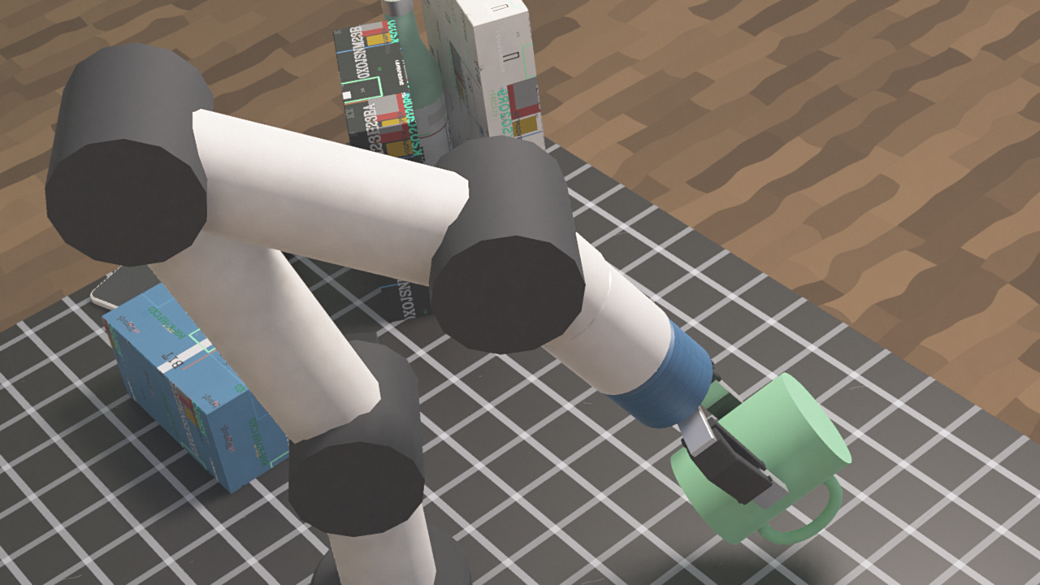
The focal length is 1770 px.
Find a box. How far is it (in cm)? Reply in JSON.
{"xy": [192, 389], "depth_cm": 149.8}
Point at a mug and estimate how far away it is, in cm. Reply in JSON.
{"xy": [784, 451], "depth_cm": 130.5}
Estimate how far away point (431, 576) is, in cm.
138.5
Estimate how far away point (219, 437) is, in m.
1.496
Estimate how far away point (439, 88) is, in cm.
175.4
